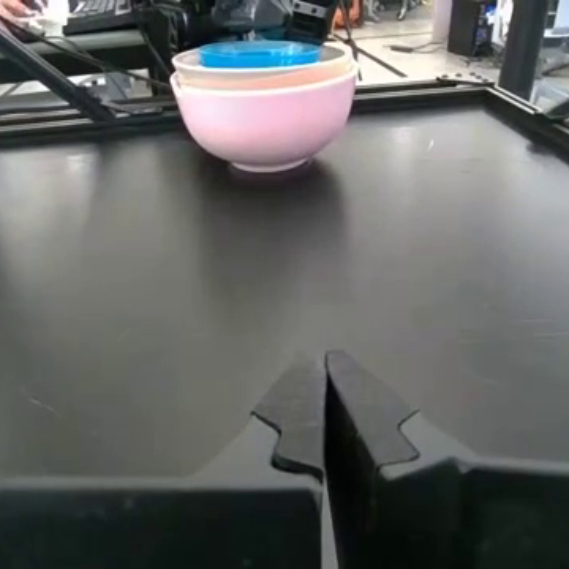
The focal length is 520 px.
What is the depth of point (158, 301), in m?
0.337
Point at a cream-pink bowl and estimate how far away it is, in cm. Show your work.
Location: (264, 128)
Opposite edges: (187, 124), (347, 117)
Size in pixels = √((347 − 187)² + (124 − 117)²) = 160 px
Actual size ≈ 15.1 cm
Distance from the camera = focal length × actual size / size in pixels = 520 × 15.1 / 160 = 49.1 cm
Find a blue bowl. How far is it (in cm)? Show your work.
Location: (233, 54)
Opposite edges: (199, 54), (318, 54)
Size in pixels = 318 − 199 = 119 px
Actual size ≈ 11.7 cm
Distance from the camera = focal length × actual size / size in pixels = 520 × 11.7 / 119 = 51.1 cm
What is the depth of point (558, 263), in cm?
34.4
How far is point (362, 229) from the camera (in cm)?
40.1
